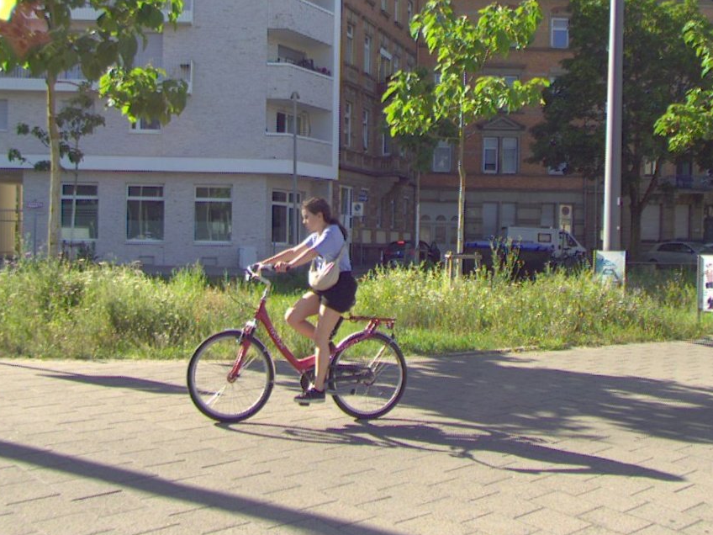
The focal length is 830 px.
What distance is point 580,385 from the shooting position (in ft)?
26.7

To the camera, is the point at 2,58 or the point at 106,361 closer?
the point at 106,361

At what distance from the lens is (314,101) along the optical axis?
3546cm

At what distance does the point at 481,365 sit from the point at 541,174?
142 ft

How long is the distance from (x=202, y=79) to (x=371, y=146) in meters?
11.3

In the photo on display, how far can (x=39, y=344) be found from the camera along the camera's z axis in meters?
8.71

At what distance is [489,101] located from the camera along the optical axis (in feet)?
43.3

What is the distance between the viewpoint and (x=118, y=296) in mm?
9853

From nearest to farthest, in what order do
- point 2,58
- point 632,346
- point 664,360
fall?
1. point 2,58
2. point 664,360
3. point 632,346

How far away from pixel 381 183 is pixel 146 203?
12045 millimetres

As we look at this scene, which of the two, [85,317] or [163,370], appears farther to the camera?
[85,317]

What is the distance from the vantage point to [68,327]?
388 inches

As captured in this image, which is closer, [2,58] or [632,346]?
[2,58]

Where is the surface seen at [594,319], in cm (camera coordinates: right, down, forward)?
(349, 73, 1258)

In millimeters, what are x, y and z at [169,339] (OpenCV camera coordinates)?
(-2155, 796, 9478)

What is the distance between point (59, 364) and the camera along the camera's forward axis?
25.7ft

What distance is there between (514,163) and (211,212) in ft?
74.6

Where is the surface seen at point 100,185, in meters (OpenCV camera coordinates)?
(-10.57, -3.27, 33.75)

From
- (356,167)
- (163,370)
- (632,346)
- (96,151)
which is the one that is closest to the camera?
(163,370)

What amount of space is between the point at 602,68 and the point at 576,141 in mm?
3057

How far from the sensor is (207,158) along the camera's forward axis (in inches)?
1321

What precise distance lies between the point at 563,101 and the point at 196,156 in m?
15.0

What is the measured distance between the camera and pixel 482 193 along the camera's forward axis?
5028 cm
